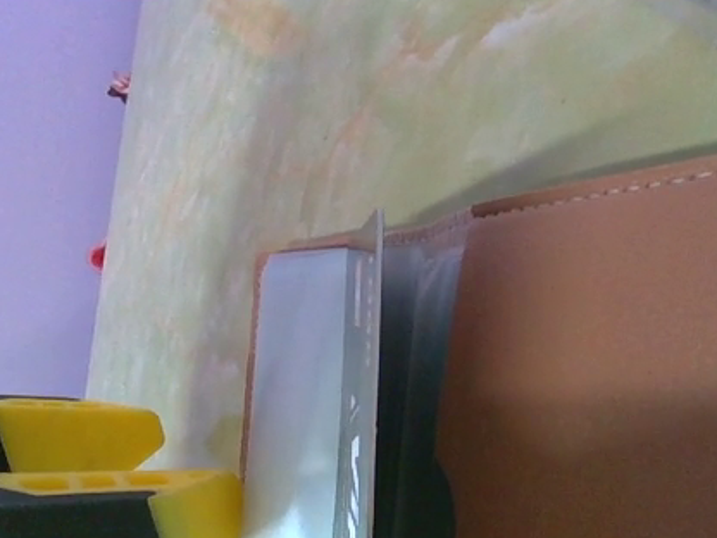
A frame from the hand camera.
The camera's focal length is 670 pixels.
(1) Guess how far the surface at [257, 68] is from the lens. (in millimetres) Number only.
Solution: 268
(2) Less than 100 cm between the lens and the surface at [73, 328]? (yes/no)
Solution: Yes
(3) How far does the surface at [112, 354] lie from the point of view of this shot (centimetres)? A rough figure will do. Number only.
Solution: 47
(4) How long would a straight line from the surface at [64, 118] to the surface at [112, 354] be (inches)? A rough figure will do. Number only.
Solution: 12
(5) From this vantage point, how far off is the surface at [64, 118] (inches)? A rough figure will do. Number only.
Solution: 26
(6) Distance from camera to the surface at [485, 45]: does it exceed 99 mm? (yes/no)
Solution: Yes
